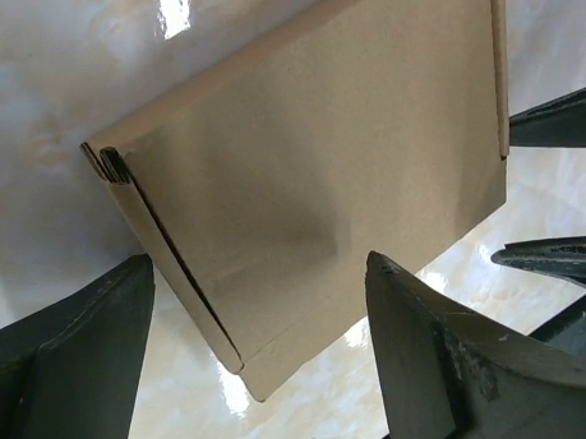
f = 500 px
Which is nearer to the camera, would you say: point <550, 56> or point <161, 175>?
point <161, 175>
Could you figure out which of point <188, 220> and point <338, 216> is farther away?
point <338, 216>
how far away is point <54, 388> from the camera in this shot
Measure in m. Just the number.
0.077
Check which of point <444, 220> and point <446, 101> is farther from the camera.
point <444, 220>
